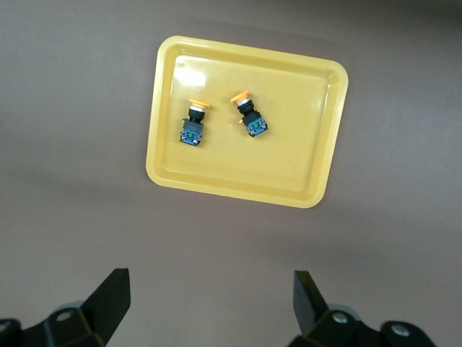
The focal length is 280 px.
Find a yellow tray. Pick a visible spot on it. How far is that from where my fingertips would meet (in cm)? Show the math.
Where the fingertips would meet: at (214, 276), depth ~ 16.4 cm
Yellow tray: at (279, 166), depth ~ 53.7 cm
Forward = object depth - fingertip depth = 53.7 - 16.4 = 37.3 cm
Right of the fingertips ~ 10.1 cm
Down from the fingertips ~ -7.5 cm
Total distance = sqrt(forward**2 + right**2 + down**2) = sqrt(37.3**2 + 10.1**2 + (-7.5)**2) = 39.4 cm
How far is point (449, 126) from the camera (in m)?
0.515
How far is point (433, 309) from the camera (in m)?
0.580
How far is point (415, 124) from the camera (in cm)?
51.6
